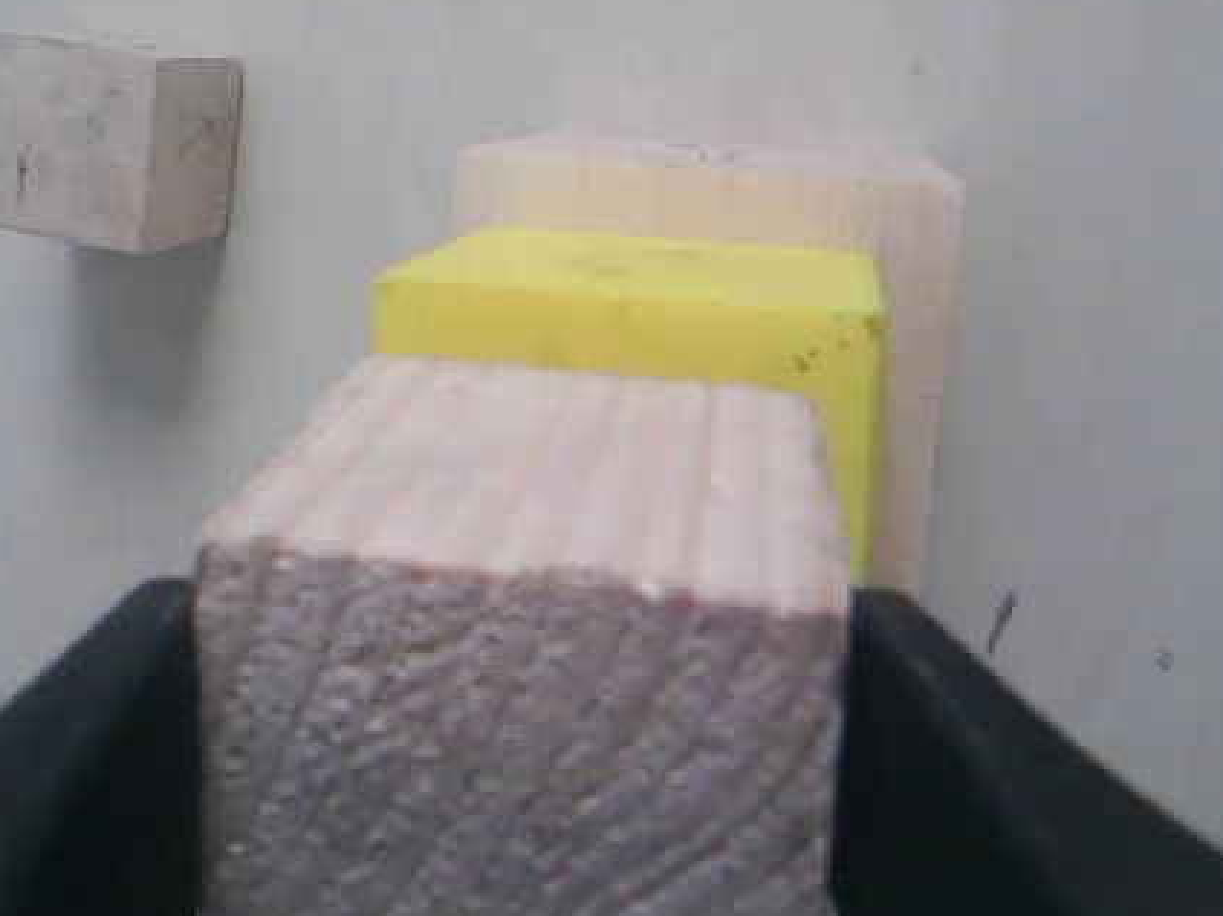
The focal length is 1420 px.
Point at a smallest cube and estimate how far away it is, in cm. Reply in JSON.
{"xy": [111, 140], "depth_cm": 28.2}
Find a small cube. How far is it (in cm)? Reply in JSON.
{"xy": [527, 749], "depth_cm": 9.8}
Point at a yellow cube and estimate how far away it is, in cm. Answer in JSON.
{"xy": [643, 333], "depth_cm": 16.2}
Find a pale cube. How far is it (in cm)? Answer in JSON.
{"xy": [909, 229], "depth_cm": 21.3}
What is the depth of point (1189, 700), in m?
0.291
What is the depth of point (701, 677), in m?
0.094
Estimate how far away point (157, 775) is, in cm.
9.4
